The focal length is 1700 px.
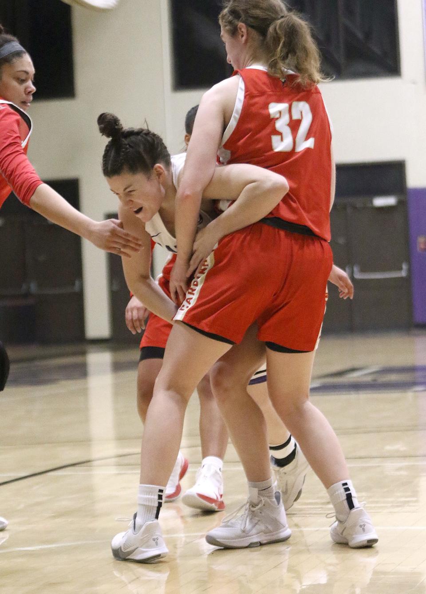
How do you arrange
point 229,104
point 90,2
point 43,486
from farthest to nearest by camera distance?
point 90,2 > point 43,486 > point 229,104

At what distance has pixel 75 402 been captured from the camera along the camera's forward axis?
13469 millimetres

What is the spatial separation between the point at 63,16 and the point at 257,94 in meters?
25.8

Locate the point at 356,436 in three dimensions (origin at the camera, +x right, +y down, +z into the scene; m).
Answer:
(0.74, 0.72, 8.84)

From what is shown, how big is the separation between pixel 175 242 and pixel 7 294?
86.5 ft

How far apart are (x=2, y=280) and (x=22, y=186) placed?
26.1 m

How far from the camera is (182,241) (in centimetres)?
484

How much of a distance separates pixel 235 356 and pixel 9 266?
26.4 metres

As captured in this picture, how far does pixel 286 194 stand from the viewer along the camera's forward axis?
4.79m

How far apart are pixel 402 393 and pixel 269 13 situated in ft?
24.7

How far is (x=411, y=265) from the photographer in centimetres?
2872

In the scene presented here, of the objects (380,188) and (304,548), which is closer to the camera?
(304,548)

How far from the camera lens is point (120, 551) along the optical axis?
4.82 metres

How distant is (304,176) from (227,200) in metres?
0.23

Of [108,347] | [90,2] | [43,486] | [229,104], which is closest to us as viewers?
[229,104]

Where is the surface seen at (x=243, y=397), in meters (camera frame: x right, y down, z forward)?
(0.09, 0.30, 5.07)

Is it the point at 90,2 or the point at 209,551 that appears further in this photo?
the point at 90,2

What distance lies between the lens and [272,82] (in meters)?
4.82

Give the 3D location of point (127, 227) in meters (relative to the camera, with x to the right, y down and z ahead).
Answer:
(-0.26, -0.21, 5.16)

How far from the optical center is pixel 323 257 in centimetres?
489

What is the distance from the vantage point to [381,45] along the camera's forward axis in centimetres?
2823

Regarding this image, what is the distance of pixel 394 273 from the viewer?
28.8m

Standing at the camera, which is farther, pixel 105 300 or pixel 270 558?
pixel 105 300
